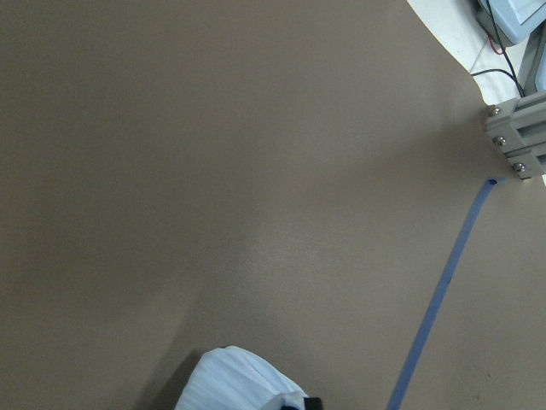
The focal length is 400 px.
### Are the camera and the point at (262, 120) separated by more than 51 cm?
no

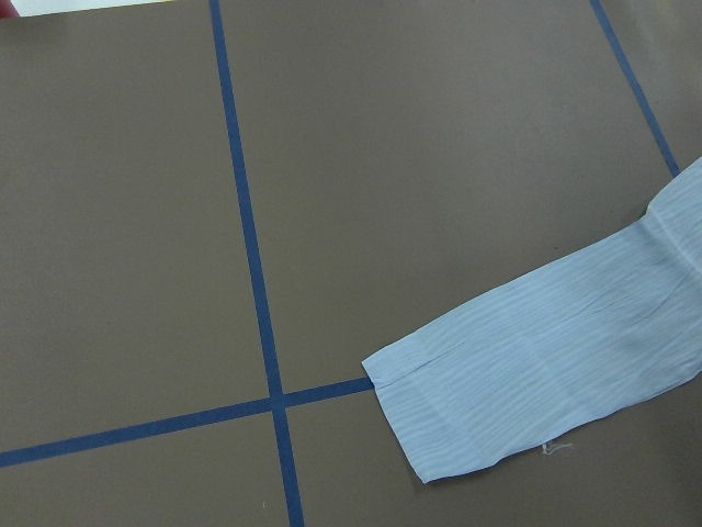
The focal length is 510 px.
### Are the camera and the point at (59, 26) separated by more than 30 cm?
yes

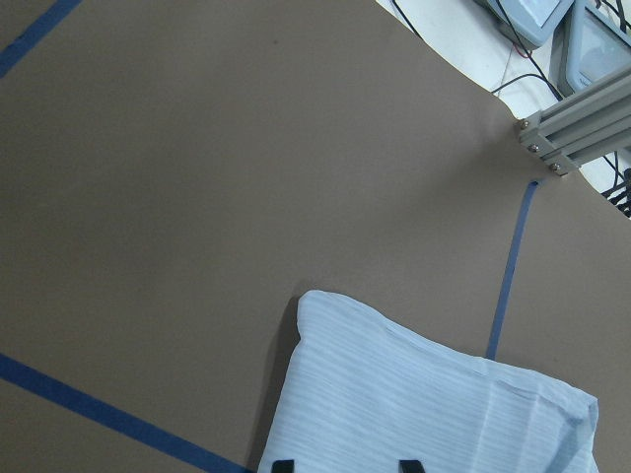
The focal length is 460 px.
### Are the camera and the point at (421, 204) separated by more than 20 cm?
yes

